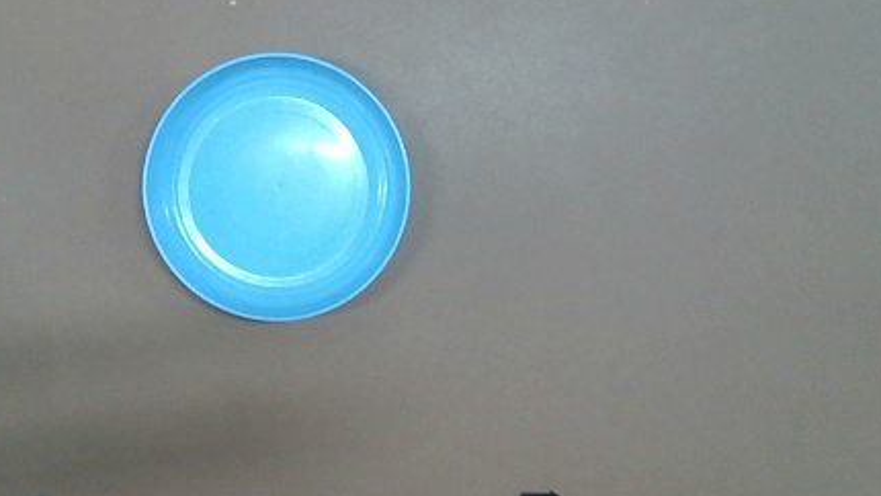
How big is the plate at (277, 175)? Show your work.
Physical size: about 19.7 cm
Edge pixels: (276, 54), (276, 320)
Apparent size = 320 - 54 = 266 px
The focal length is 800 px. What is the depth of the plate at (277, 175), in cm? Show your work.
Depth = focal length * physical size / apparent size = 800 * 19.7 / 266 = 59.2 cm
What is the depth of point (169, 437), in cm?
61.3
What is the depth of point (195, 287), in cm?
58.9
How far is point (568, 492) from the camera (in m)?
0.615
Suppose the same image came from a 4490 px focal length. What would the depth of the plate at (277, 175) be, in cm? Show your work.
Depth = focal length * physical size / apparent size = 4490 * 19.7 / 266 = 332.5 cm
